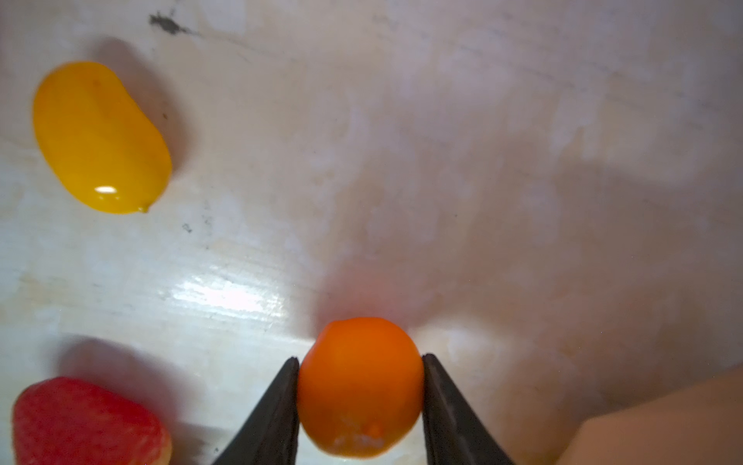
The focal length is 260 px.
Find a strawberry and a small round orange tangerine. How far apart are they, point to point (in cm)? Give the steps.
Strawberry: pixel (76, 423), depth ~ 8.9 cm
Small round orange tangerine: pixel (360, 384), depth ~ 7.6 cm
Gap across the image ~ 9.9 cm
Depth gap = 8.9 - 7.6 = 1.3 cm
Straight-line distance = sqrt(gap across the image**2 + depth gap**2) = sqrt(9.9**2 + 1.3**2) = 10.0 cm
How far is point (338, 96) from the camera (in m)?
0.084
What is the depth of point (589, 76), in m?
0.088
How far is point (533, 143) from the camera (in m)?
0.092
